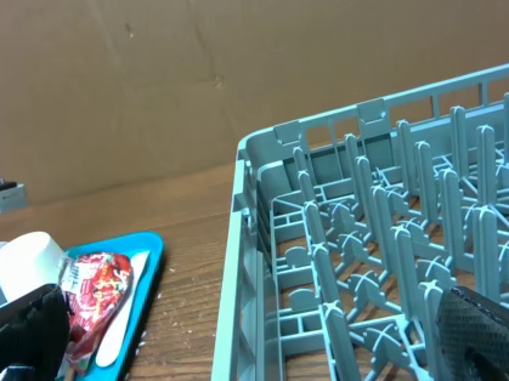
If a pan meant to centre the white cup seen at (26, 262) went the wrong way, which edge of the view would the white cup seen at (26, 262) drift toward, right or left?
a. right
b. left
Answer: b.
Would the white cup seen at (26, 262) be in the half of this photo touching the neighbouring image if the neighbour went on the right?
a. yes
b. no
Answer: b.
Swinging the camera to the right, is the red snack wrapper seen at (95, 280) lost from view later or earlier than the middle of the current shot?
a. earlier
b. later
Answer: a.
